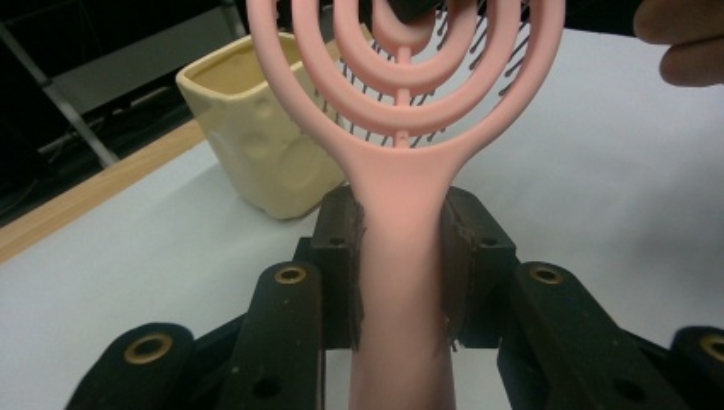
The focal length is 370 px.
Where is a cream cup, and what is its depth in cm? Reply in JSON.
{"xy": [256, 146], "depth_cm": 23.3}
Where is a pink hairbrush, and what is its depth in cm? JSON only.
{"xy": [402, 257], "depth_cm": 8.0}
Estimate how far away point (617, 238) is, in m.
0.235
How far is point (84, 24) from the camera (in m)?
1.334
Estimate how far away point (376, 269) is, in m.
0.081
